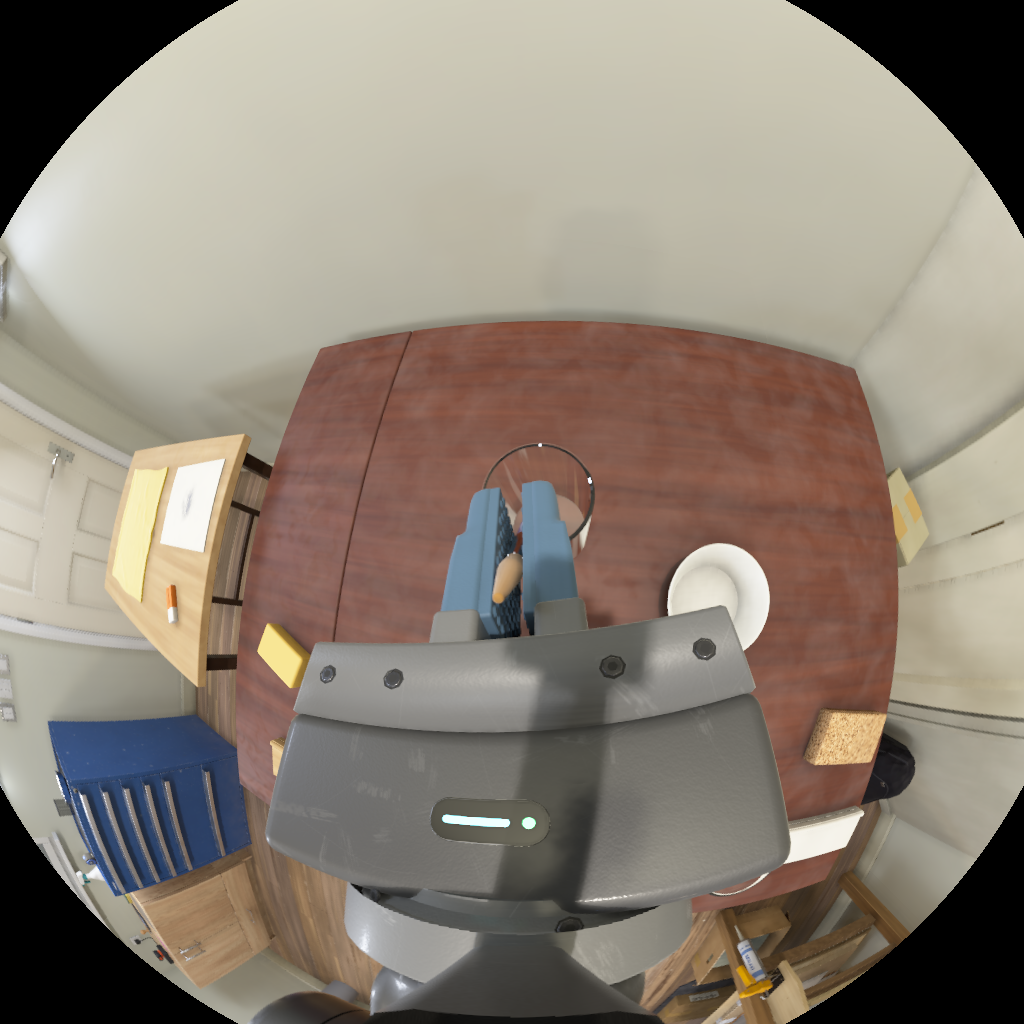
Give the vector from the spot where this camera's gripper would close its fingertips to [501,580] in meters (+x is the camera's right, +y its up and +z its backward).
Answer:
(-0.006, -0.011, 0.052)

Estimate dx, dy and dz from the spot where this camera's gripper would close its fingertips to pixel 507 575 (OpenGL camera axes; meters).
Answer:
(-0.005, -0.010, 0.049)

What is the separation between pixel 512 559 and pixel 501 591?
0.019 m

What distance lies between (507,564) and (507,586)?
0.45 inches

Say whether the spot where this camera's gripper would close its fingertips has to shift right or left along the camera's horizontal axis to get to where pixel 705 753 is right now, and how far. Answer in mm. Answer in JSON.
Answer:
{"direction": "right", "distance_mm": 27}

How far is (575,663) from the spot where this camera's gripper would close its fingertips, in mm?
76

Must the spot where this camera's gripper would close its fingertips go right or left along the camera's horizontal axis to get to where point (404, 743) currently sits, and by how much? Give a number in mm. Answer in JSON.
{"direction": "left", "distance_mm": 23}

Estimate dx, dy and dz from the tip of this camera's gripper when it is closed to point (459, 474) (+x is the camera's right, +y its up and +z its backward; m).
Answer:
(-0.063, 0.047, -0.262)

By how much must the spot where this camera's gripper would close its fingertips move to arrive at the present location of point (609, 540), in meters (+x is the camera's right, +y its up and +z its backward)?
(0.094, -0.024, -0.210)

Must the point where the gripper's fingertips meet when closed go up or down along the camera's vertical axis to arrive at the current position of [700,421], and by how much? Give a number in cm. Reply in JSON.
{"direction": "up", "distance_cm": 11.0}

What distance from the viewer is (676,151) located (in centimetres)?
18.6

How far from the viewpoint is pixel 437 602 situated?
35.6cm

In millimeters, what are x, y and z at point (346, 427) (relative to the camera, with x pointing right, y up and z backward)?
(-235, 120, -449)

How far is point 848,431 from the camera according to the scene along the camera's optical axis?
312mm

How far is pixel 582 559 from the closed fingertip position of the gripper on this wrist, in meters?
0.225

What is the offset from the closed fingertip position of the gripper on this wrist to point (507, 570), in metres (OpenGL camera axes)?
(-0.005, -0.010, 0.046)

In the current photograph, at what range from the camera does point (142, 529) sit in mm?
445

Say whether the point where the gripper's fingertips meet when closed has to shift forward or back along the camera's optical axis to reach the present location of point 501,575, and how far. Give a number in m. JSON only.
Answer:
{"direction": "back", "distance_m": 0.049}

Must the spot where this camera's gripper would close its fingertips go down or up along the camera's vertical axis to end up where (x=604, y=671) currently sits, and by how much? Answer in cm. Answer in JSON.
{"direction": "down", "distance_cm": 2.4}
